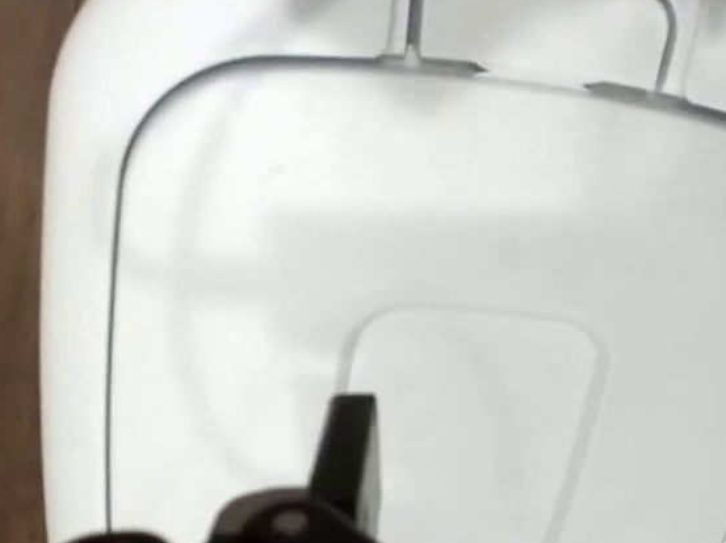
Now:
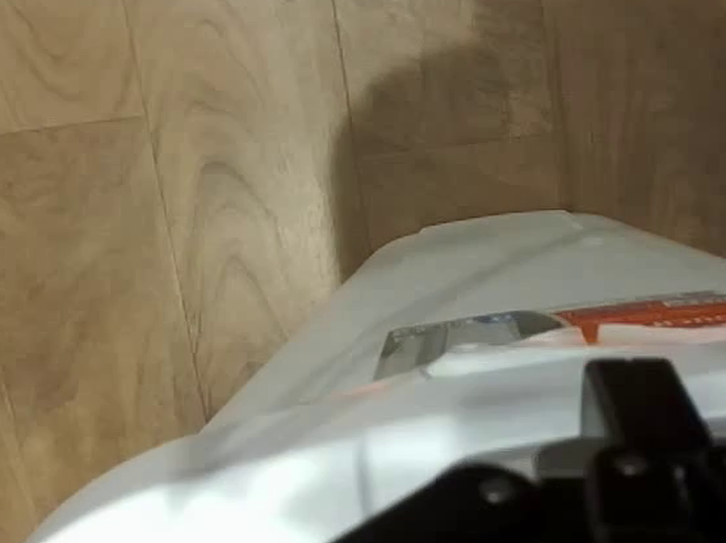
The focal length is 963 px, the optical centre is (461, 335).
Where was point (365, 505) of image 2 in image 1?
out of view
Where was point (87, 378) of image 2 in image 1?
out of view
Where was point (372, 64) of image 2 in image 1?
out of view
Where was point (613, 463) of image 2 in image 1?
on the gripper
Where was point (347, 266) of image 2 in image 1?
out of view
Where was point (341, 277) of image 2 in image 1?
out of view
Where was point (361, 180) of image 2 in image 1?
out of view
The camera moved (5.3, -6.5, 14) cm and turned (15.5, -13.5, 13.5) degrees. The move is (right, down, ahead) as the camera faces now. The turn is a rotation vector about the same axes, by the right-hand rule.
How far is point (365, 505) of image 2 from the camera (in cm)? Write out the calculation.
Same point in image 1: out of view, so can't triangulate
Depth ≈ 17.6 cm
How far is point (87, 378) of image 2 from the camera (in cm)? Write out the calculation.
Same point in image 1: out of view, so can't triangulate
Depth ≈ 77.3 cm
